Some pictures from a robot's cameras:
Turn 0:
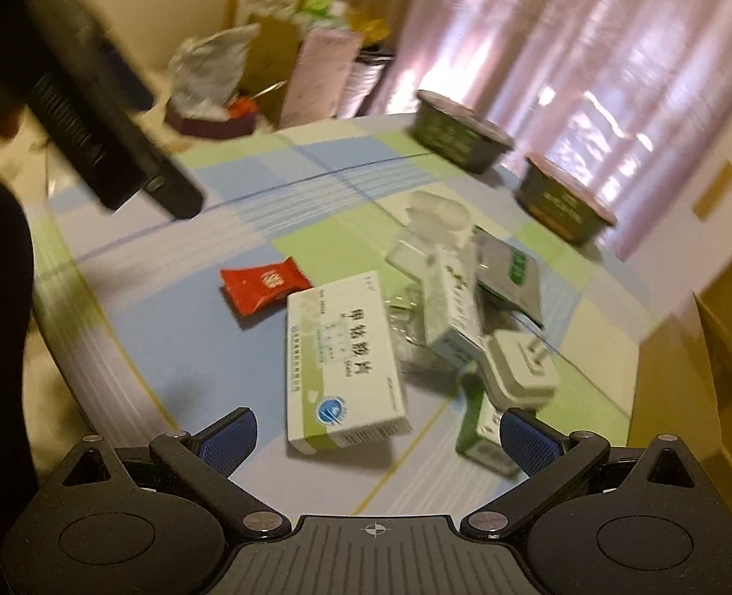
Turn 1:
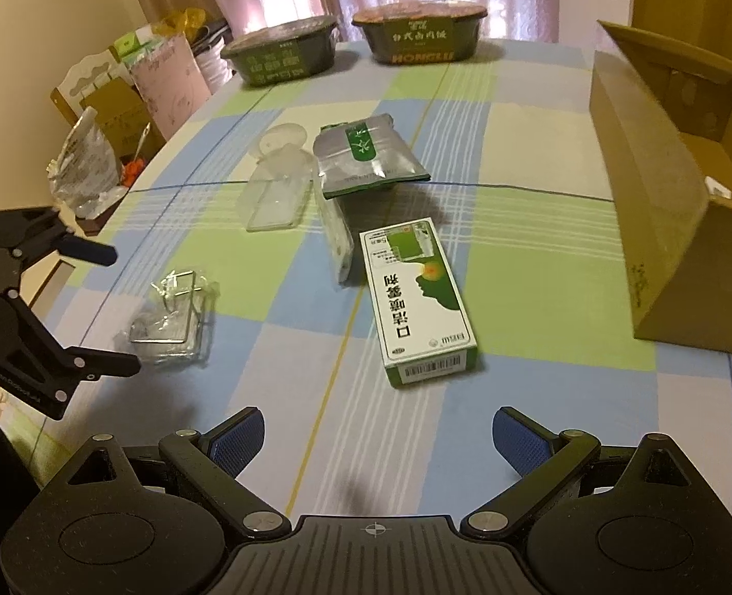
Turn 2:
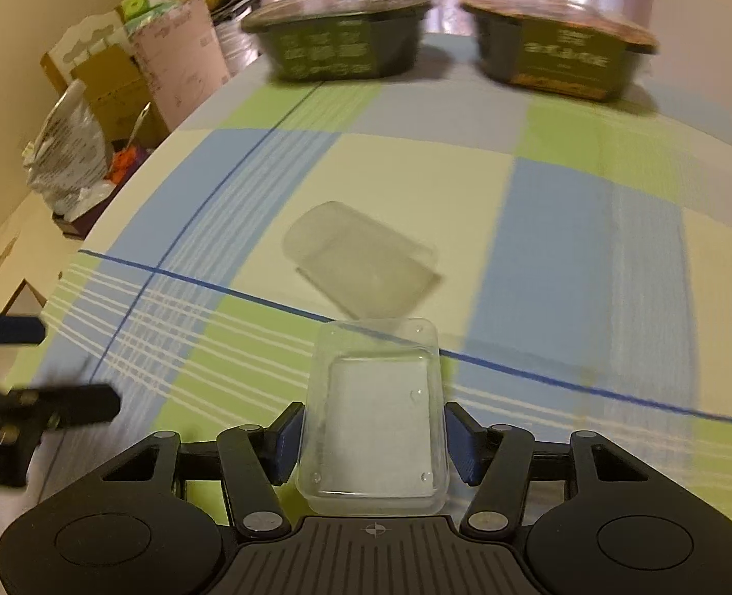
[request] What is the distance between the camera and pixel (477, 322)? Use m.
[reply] approx. 0.194 metres
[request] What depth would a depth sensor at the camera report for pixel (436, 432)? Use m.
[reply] approx. 0.141 metres
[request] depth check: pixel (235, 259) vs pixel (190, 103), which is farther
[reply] pixel (190, 103)
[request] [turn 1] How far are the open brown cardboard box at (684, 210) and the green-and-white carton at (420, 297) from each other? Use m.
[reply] approx. 0.170 metres
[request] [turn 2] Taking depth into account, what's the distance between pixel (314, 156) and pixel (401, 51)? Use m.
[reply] approx. 0.165 metres
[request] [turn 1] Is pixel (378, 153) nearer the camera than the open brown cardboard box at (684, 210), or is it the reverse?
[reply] the open brown cardboard box at (684, 210)
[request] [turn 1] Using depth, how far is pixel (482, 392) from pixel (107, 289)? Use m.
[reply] approx. 0.396 metres
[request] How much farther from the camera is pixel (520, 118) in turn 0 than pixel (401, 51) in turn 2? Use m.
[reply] 1.073 metres
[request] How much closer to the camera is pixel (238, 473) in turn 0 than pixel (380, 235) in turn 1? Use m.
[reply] 0.075 metres
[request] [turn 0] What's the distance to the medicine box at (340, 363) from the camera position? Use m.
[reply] approx. 0.236 metres
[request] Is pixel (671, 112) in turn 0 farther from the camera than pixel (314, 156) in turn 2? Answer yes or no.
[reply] yes
